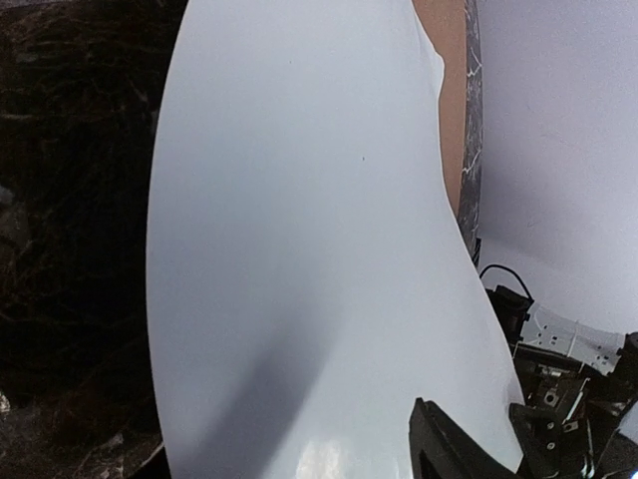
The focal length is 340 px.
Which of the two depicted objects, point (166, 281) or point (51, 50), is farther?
point (166, 281)

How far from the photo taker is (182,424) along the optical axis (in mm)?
109

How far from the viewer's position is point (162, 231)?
0.362ft

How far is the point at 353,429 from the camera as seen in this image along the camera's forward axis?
0.553 feet

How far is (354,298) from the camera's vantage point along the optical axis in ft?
0.565

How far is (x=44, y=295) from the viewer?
0.084 metres

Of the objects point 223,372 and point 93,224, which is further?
point 223,372

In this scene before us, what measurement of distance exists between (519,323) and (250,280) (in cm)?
57.4

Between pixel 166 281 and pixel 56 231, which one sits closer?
pixel 56 231

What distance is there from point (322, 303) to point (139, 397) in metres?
0.091

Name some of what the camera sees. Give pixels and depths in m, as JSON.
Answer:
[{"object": "sheet", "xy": [299, 249], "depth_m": 0.145}]

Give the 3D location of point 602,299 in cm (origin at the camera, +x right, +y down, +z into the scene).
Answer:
(70.7, 14.3, 60.9)

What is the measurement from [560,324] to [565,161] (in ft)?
1.162

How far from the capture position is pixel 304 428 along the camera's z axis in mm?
145

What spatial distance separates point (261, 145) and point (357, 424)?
153 millimetres

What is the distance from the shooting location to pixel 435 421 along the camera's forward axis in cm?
7.1

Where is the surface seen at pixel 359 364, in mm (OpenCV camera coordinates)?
(26, 66, 174)

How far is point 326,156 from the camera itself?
0.514 feet
